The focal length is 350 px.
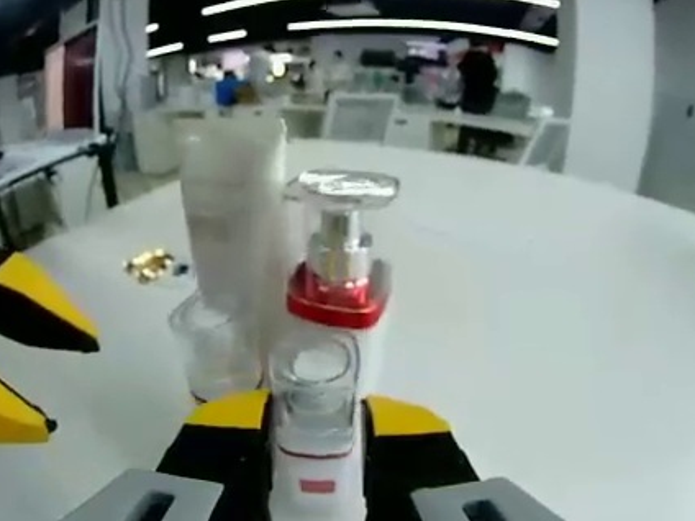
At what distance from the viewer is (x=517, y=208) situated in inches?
23.68

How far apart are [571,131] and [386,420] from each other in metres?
2.97

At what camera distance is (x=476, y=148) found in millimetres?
3076

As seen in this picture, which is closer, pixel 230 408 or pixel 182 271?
pixel 230 408

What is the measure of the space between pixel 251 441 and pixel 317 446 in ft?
0.14

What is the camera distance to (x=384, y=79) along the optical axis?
375.2 cm

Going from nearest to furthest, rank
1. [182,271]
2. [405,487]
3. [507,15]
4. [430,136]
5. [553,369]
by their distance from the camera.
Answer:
[405,487] → [553,369] → [182,271] → [430,136] → [507,15]

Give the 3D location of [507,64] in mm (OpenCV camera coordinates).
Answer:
(2258, -2617, 3850)

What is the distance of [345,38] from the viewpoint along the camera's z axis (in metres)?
3.80

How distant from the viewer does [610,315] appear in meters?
0.31

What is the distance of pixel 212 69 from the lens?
3705 millimetres

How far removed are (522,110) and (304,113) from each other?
2375 millimetres

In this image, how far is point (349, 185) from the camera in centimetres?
12.2

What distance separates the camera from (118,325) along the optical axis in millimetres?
279

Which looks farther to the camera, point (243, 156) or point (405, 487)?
point (243, 156)

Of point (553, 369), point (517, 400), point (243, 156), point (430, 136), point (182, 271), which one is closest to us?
point (243, 156)

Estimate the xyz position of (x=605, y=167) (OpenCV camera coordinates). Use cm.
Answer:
(214.1, -70.1, 219.9)

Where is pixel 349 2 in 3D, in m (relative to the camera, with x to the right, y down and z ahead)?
(0.098, -3.296, 3.562)

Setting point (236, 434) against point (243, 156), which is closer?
point (236, 434)

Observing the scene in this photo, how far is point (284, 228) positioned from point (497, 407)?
204mm

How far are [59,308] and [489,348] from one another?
0.30 m

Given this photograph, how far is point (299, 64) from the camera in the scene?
3.93 metres

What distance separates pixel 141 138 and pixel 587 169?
4400 millimetres
